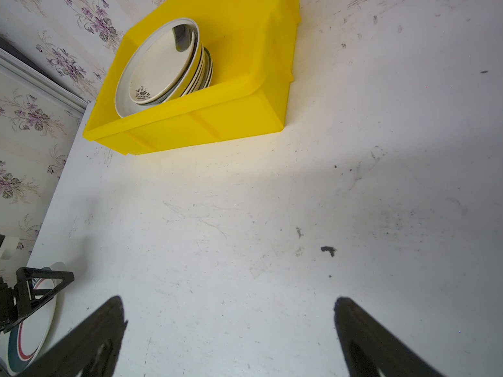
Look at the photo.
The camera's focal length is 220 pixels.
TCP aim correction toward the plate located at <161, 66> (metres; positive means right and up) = (-0.111, 0.089)
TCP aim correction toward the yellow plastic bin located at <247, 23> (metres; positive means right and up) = (0.040, 0.151)
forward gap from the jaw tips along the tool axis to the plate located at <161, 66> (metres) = 0.370
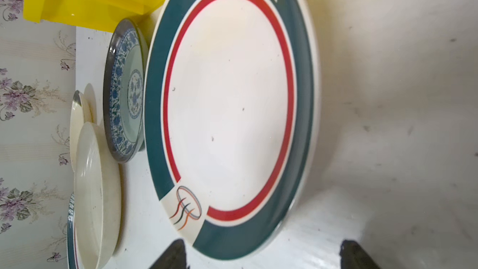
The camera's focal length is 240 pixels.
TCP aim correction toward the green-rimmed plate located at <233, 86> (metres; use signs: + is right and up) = (-0.015, 0.035)
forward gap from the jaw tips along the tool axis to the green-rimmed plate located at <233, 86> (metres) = 0.080
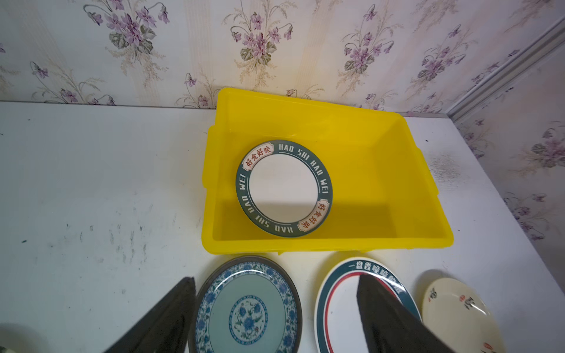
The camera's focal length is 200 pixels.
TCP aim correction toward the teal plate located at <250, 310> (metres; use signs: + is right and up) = (-0.039, -0.200)
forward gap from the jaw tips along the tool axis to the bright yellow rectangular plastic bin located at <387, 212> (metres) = 0.263
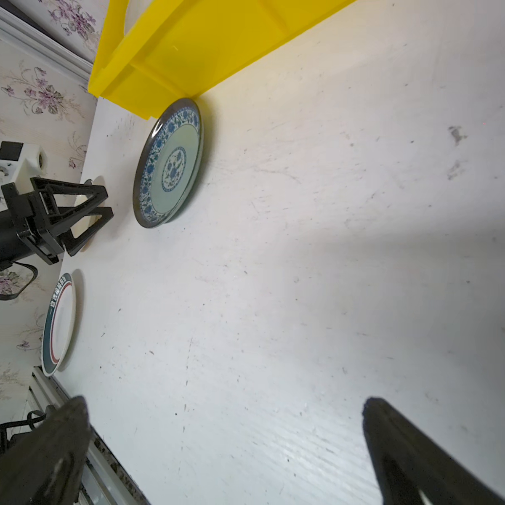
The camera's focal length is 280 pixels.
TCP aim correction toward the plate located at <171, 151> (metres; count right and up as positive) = (-0.061, 0.031)
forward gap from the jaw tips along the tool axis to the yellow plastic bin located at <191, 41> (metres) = 0.254
